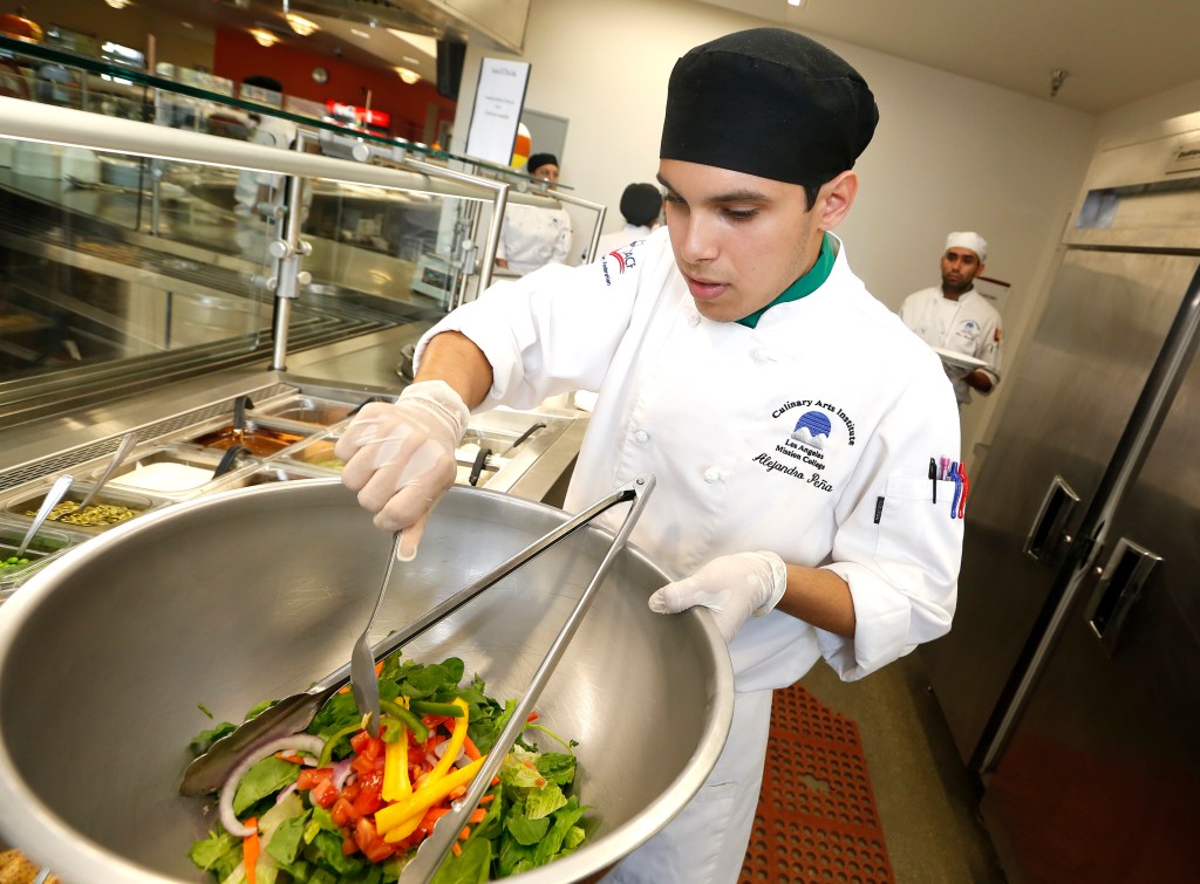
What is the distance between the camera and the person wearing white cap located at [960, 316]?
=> Approx. 352.5 cm.
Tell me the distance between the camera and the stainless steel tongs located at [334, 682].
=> Approx. 66.8 cm.
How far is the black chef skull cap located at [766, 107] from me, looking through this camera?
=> Approx. 79.5 cm.
